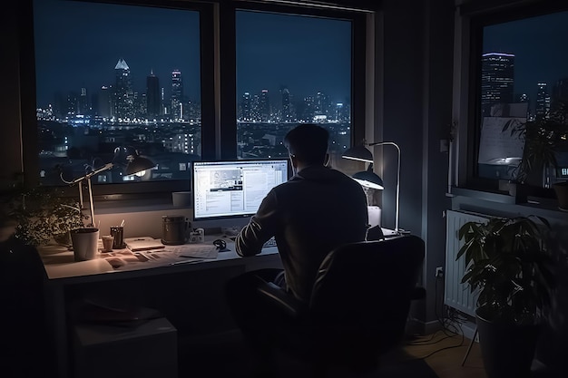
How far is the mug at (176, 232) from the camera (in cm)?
320.7
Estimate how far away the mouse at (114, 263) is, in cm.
278.3
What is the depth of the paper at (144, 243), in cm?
321.1
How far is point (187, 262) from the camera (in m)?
2.816
